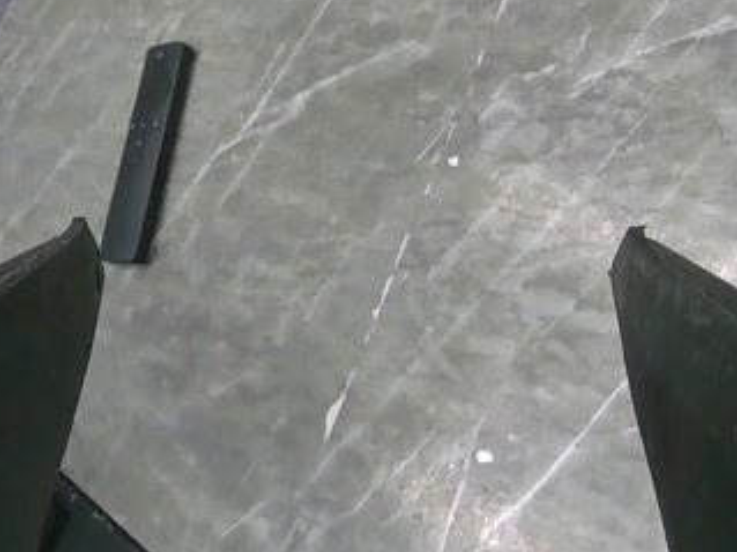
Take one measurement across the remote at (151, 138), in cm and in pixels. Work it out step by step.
Physical size: about 15.1 cm
Edge pixels: (122, 262), (174, 42)
Size in pixels = sqrt((174 - 122)^2 + (262 - 42)^2) = 226 px
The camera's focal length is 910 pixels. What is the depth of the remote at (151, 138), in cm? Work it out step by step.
Depth = focal length * physical size / size in pixels = 910 * 15.1 / 226 = 60.8 cm
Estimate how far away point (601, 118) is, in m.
0.417
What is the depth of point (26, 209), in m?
0.670
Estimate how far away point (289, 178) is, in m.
0.521
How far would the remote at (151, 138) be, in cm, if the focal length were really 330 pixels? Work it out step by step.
Depth = focal length * physical size / size in pixels = 330 * 15.1 / 226 = 22.0 cm
